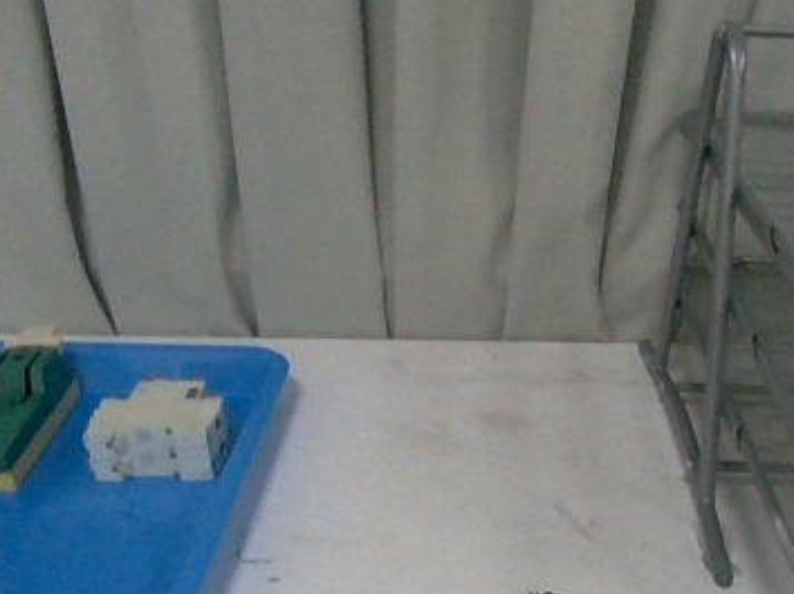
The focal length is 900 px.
<question>Is the white blocky component at pixel 160,433 more than 7cm in width? Format: JSON</question>
<answer>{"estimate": true}</answer>
<question>please estimate depth for the white blocky component at pixel 160,433
Report lengths in cm. Format: JSON</question>
<answer>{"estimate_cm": 55.0}</answer>
<question>what depth is the green-and-cream block at pixel 3,424 at
Report lengths in cm. Format: JSON</question>
<answer>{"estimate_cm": 56.3}</answer>
